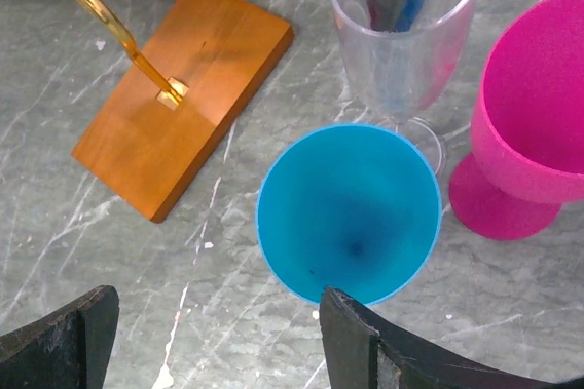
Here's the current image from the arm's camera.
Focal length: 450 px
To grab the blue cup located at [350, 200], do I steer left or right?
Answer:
Right.
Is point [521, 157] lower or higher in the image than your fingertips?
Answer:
Higher.
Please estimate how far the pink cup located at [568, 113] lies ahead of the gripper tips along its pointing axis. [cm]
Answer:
12.6 cm.
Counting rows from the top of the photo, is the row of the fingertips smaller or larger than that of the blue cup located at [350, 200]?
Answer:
Larger.
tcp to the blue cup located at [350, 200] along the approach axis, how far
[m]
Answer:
0.107 m.
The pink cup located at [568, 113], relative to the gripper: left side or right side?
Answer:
Right.
